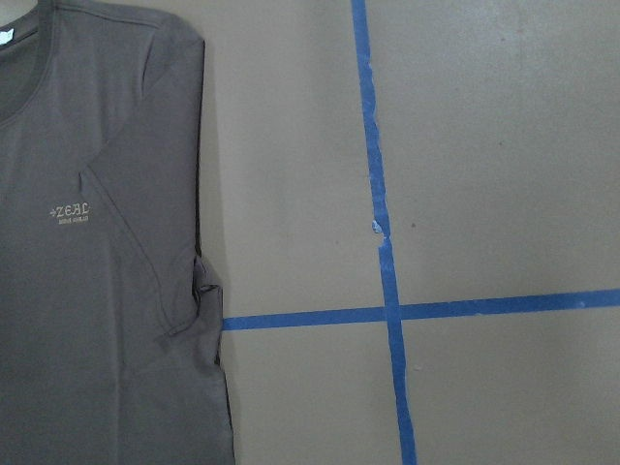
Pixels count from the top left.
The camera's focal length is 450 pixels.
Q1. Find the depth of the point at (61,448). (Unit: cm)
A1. Approximately 40.0 cm.

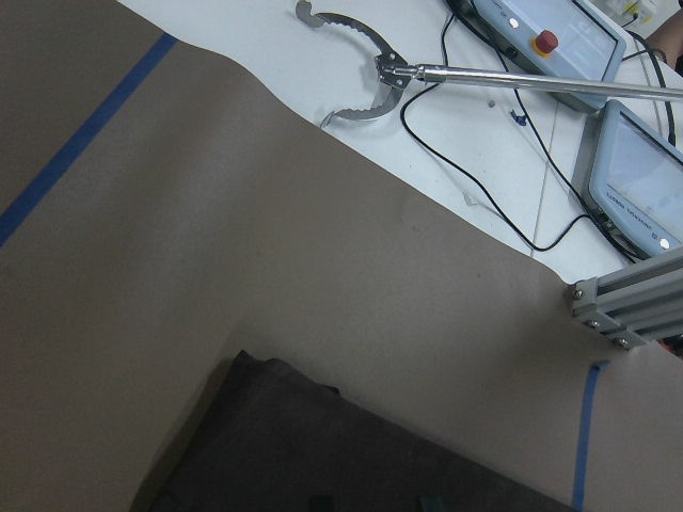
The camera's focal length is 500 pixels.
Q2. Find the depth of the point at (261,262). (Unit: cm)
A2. Approximately 30.9 cm.

